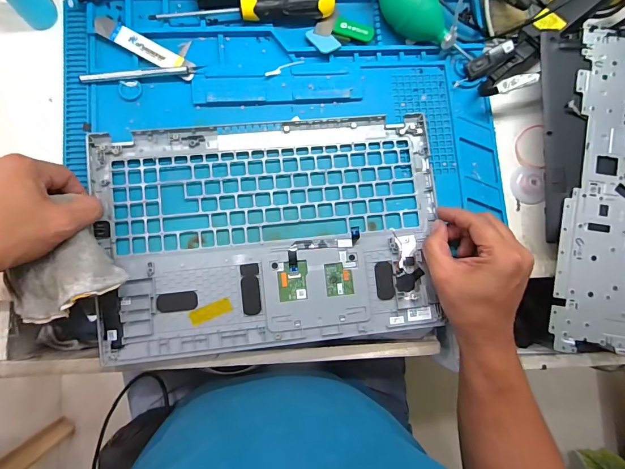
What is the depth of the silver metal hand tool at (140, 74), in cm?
39.0
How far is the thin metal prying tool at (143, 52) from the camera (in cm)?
39.4
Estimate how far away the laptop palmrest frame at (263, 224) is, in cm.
38.2
